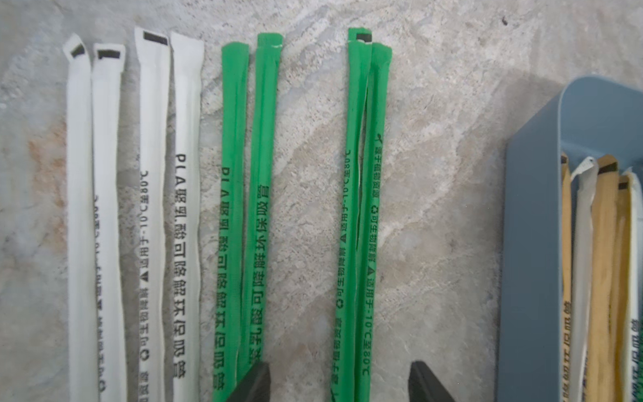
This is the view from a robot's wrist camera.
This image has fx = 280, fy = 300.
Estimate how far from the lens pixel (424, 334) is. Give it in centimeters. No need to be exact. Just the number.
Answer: 13
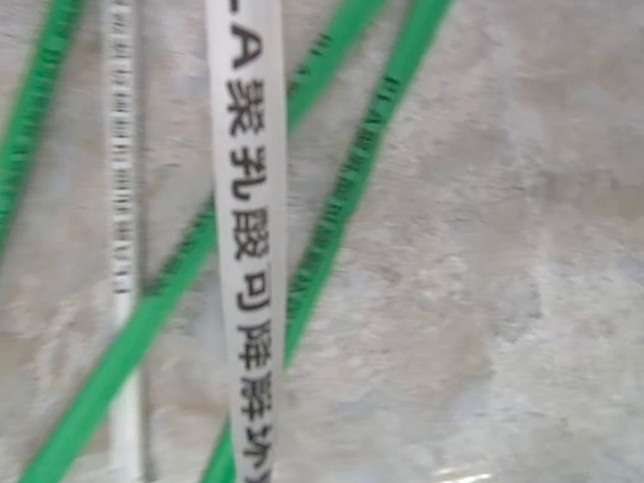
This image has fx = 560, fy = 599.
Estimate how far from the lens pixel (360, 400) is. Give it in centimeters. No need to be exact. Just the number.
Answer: 18
